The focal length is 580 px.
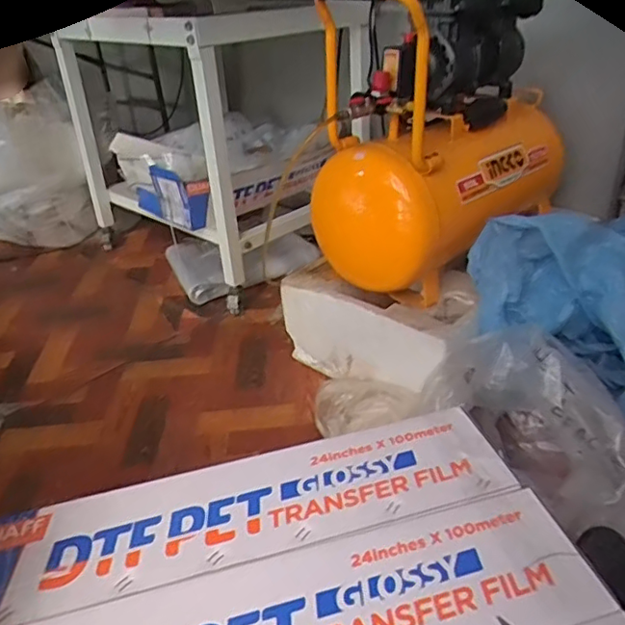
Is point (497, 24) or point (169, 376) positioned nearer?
point (497, 24)

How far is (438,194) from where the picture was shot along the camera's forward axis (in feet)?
3.556

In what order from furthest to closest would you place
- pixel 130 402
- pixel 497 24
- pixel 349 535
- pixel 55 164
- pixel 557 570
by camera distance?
1. pixel 55 164
2. pixel 130 402
3. pixel 497 24
4. pixel 349 535
5. pixel 557 570

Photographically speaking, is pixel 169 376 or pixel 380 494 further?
pixel 169 376

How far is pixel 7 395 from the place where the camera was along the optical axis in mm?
1420

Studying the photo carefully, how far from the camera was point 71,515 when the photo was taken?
68.4 centimetres

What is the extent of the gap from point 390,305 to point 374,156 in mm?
314

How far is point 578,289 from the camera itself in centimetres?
114.4

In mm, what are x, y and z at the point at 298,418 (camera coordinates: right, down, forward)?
(-32, 233, 1272)

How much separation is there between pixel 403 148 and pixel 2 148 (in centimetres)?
143.1

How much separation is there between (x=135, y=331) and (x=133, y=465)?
0.558 meters

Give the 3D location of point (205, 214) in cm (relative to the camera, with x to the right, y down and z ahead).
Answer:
(-32.4, -29.8, 174.4)

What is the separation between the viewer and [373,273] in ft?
4.002

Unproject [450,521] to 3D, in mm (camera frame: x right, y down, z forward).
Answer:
(152, 230, 635)

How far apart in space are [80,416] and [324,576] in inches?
36.35

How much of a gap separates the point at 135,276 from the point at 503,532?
63.04 inches

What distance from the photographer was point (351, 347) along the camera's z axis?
4.248ft

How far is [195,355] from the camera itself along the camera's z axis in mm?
1527

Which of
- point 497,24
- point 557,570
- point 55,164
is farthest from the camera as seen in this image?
point 55,164

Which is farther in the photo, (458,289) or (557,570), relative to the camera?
(458,289)

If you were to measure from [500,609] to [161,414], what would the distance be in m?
0.916

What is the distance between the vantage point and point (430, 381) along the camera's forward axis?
107.7 centimetres

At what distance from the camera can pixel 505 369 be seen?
3.524 feet
